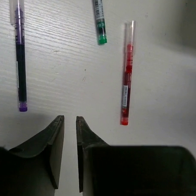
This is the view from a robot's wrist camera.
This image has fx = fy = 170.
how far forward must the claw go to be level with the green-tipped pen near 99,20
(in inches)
4.8 in.
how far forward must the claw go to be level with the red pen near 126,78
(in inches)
3.5 in.
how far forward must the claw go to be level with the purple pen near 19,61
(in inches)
2.7 in.
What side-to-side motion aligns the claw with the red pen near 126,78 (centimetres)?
Right 7.4 cm.
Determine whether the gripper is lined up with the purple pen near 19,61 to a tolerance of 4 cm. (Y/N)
N.
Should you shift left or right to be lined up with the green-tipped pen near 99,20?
Right.
